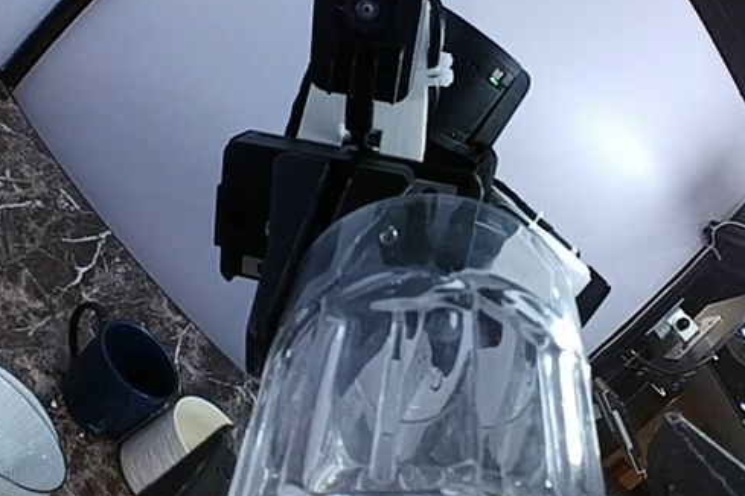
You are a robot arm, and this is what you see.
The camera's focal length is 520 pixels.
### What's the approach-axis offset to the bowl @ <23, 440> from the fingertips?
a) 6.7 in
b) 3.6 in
b

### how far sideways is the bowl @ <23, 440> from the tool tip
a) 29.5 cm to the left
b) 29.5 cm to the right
a

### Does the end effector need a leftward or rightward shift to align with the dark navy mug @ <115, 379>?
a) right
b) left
b

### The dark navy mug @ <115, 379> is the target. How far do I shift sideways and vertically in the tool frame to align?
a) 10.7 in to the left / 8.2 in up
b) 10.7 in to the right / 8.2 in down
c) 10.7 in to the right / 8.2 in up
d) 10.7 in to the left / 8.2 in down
d

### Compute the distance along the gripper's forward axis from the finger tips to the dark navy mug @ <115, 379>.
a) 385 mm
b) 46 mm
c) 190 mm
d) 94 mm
c

